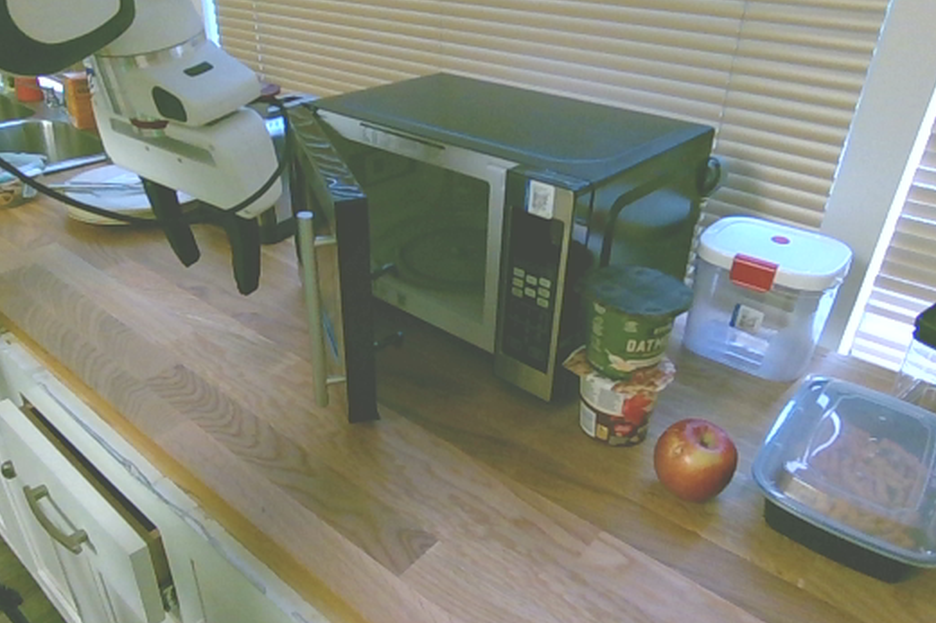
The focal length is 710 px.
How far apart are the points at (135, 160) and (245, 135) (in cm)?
14.8
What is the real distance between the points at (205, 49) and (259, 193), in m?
0.114
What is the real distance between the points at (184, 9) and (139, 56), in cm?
4.8
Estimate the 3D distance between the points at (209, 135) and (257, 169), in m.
0.044
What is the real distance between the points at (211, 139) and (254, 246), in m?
0.128
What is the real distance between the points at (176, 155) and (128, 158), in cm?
8.3
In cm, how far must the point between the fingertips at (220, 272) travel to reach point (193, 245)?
4.3
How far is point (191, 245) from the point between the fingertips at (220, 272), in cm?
4.3
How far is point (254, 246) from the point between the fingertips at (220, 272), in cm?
6.9
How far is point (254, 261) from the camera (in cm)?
62.4
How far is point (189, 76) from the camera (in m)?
0.506
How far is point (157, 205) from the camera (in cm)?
64.7
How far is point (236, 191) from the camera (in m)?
0.529
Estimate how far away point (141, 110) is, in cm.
51.8
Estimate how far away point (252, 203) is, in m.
0.537
